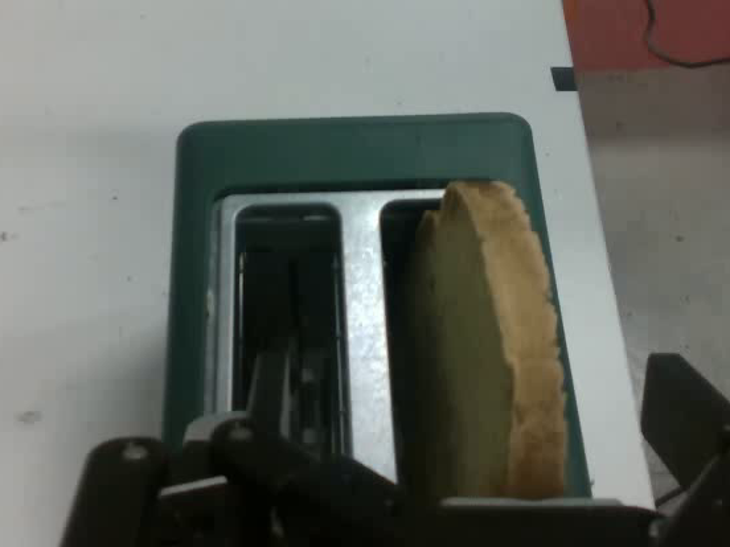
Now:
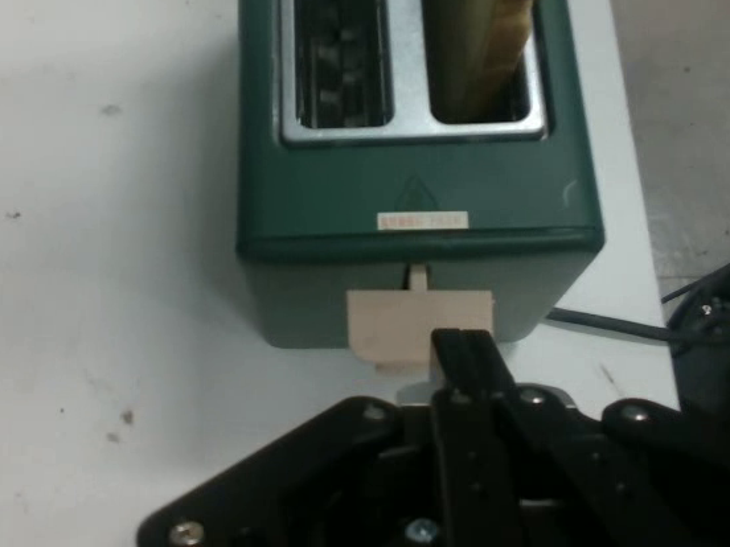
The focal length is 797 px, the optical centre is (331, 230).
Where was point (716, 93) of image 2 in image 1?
[709, 264]
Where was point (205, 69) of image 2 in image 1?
[146, 360]
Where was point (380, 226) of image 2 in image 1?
out of view
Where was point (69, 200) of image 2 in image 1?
out of view
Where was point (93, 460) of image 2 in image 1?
out of view
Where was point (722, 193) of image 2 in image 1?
[723, 376]
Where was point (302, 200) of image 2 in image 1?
out of view
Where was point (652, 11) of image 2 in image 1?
[639, 175]
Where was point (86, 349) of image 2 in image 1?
out of view
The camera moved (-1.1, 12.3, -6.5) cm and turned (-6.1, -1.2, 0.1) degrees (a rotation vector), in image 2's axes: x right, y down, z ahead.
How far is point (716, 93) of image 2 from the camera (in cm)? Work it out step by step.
In image 1: (709, 264)
Lens distortion: small
Without the rotation = (709, 264) rotated by (6.1, 1.2, -0.1) degrees = (730, 178)
Parallax in y = 178 − 93 = 85 px
Pixels from centre = 178 − 230 = -52 px
Depth = (focal length × move down − pixels from centre × move ahead) / parallax = (797 × 12.3 − (-52) × (-6.5)) / 85 = (9803.1 − 338) / 85 = 9465.1 / 85 = 111.4 cm
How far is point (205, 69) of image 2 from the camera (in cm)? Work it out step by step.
In image 1: (146, 360)
Lens distortion: small
Without the rotation = (146, 360) rotated by (6.1, 1.2, -0.1) degrees = (166, 274)
Parallax in y = 274 − 69 = 205 px
Pixels from centre = 274 − 230 = 44 px
Depth = (focal length × move down − pixels from centre × move ahead) / parallax = (797 × 12.3 − 44 × (-6.5)) / 205 = (9803.1 − (-286)) / 205 = 10089.1 / 205 = 49.2 cm
